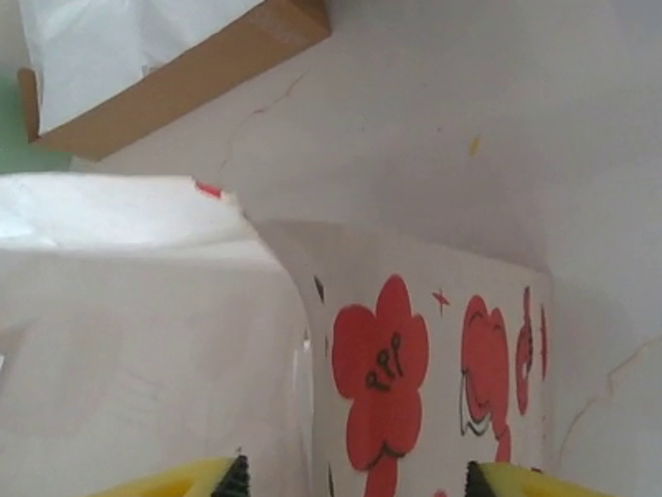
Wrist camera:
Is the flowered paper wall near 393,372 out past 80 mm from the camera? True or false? True.
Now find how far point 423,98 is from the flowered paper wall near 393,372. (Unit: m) 0.250
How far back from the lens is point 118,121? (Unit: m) 0.431
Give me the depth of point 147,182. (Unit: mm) 97
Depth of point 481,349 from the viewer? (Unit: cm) 19.5
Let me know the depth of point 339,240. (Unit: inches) 4.6
